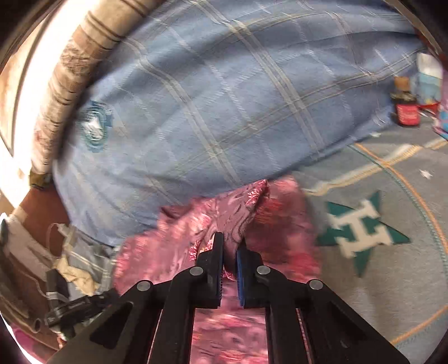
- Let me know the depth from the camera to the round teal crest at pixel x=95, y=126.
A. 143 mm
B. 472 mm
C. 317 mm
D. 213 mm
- C
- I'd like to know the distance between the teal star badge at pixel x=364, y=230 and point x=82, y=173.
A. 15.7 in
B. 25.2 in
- B
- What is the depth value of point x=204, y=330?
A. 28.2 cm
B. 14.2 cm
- B
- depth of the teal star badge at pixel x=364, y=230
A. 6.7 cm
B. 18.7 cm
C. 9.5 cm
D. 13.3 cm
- D
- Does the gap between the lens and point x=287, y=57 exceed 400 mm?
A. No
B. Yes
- A
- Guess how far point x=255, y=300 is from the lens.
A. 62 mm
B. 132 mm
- A
